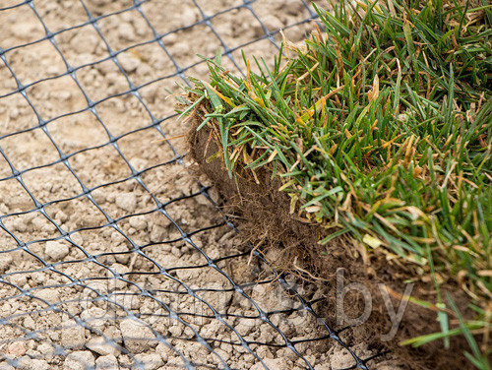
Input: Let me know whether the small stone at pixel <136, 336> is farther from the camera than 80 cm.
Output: Nope
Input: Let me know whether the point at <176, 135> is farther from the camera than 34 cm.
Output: Yep
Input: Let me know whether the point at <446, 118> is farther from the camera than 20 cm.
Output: Yep
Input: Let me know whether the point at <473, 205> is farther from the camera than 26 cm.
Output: Yep
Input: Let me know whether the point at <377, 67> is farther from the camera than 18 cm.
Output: Yep
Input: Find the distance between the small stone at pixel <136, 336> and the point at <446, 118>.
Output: Approx. 7.0 in
